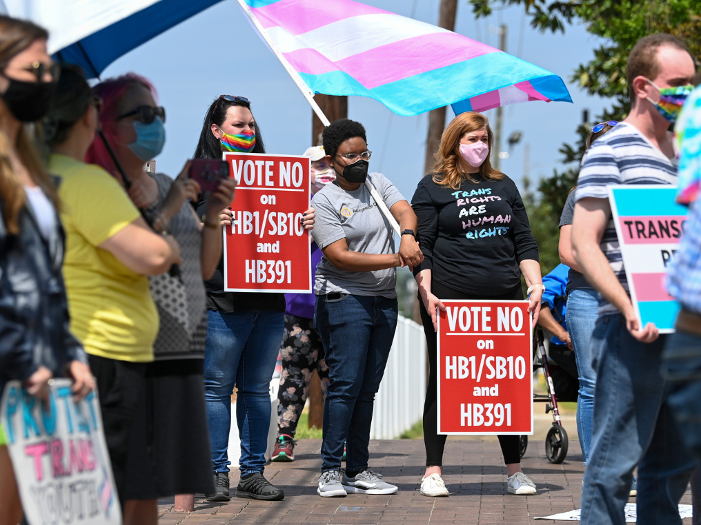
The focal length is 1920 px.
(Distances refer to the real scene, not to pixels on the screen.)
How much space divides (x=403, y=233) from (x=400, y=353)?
44.4 feet

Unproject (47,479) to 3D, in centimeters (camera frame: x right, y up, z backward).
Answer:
(-86, -62, -547)

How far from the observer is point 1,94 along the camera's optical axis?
218 inches

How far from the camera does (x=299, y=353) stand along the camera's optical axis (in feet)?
51.4

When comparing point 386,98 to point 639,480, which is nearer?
point 639,480

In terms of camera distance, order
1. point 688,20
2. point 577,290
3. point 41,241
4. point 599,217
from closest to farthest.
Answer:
point 41,241 < point 599,217 < point 577,290 < point 688,20

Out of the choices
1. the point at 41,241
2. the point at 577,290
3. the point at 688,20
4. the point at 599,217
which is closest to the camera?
the point at 41,241

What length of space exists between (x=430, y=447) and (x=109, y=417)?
5.84 meters

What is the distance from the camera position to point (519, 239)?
12.3 m

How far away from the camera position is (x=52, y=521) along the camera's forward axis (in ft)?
17.9

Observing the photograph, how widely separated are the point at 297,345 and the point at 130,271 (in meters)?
9.06

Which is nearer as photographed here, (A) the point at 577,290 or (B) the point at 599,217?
(B) the point at 599,217

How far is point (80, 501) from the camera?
5.67 m

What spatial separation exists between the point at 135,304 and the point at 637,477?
214 centimetres

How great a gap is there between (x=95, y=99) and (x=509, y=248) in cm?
569

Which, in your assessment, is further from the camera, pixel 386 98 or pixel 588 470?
pixel 386 98

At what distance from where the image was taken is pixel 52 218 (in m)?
5.66

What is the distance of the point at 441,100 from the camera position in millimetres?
11719

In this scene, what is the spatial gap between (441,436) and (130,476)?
5.82 m

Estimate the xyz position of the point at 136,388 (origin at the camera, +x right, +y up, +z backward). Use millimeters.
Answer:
(-753, -444, -6774)

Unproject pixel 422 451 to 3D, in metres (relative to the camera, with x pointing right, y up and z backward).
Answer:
(0.67, -1.76, -17.81)

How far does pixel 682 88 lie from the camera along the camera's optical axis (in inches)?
275

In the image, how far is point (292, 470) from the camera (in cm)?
1503
